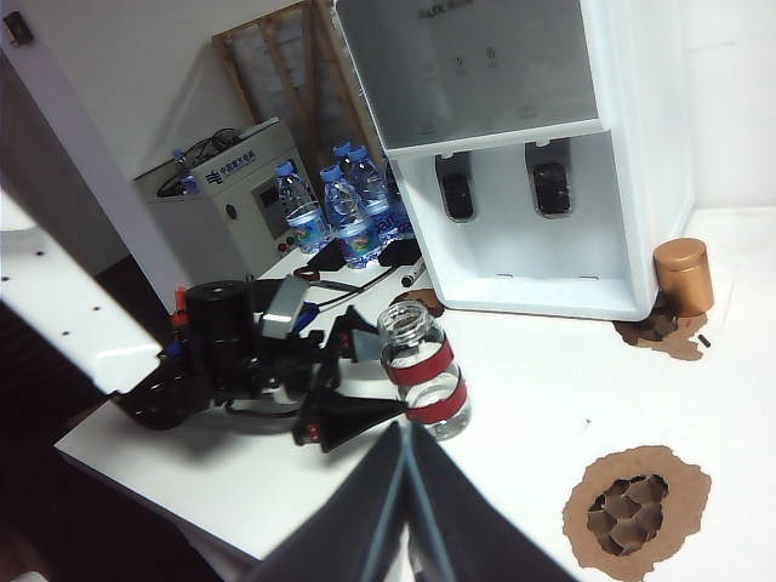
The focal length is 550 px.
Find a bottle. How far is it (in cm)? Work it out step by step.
Pixel: (354, 229)
Edge pixels: (328, 167), (367, 262)
Size in pixels = √((367 - 328)² + (262 - 167)²) = 103 px
Actual size ≈ 16.1 cm
Depth = focal length · actual size / size in pixels = 550 · 16.1 / 103 = 86.0 cm
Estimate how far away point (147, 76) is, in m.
2.37
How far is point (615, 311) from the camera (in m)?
0.56
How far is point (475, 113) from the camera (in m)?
0.51
